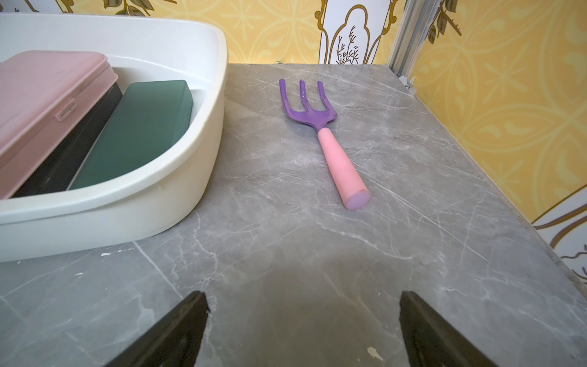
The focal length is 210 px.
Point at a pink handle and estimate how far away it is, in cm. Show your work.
Position in the image: (353, 191)
Opposite edges: (330, 172), (352, 163)
Size in the image = sqrt((352 - 330)**2 + (172 - 163)**2) = 24 px
Real size ~ 2.3 cm
Depth = focal length * real size / size in the image = 210 * 2.3 / 24 = 20.1 cm
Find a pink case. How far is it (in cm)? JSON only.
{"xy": [53, 84], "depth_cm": 19.7}
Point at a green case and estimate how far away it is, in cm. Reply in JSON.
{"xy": [147, 124], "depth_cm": 21.7}
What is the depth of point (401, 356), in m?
0.14
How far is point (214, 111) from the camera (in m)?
0.16
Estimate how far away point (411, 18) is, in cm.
40.9
